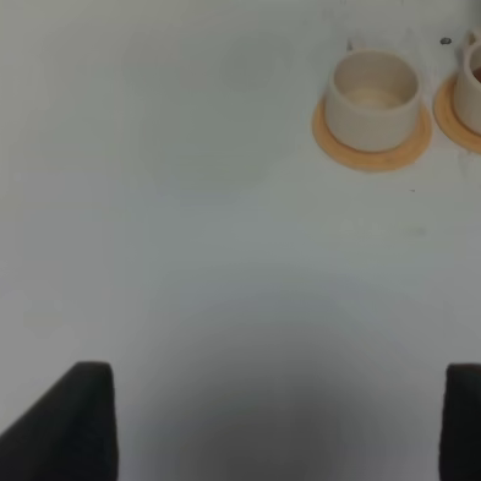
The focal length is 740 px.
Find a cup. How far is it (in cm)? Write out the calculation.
Position in the image: (373, 91)
Endpoints: (372, 50), (372, 152)
Apparent size = 152 - 50 = 102 px
Real size ≈ 6.3 cm
Distance from the camera = focal length · real size / apparent size = 740 · 6.3 / 102 = 45.7 cm
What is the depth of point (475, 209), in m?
0.423
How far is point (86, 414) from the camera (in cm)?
10.3
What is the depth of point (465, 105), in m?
0.445
